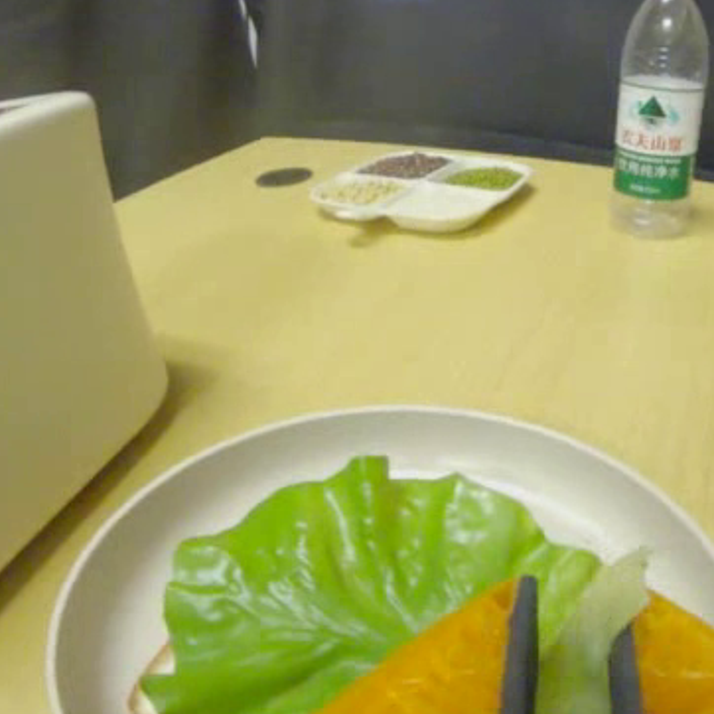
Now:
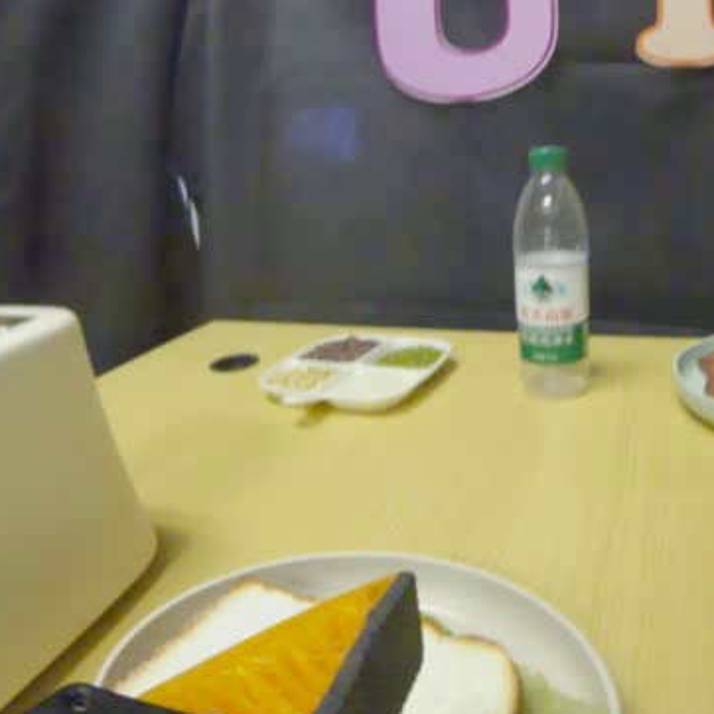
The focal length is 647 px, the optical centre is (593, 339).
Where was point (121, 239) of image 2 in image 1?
[170, 57]
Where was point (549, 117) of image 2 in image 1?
out of view
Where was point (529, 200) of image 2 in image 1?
[645, 18]
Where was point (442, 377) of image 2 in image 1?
[521, 202]
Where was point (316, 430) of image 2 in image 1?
[372, 252]
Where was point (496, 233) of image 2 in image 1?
[590, 64]
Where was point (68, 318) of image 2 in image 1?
[83, 101]
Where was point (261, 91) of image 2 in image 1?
out of view
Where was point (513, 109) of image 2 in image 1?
out of view
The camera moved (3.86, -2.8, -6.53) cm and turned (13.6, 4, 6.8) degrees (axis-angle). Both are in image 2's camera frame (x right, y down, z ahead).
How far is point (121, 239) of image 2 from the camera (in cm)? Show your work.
In image 1: (170, 57)
Lens distortion: too large to triangulate
Depth by eye ~ 77.9 cm
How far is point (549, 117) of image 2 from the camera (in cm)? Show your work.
In image 1: out of view, so can't triangulate
Depth by eye ~ 84.6 cm
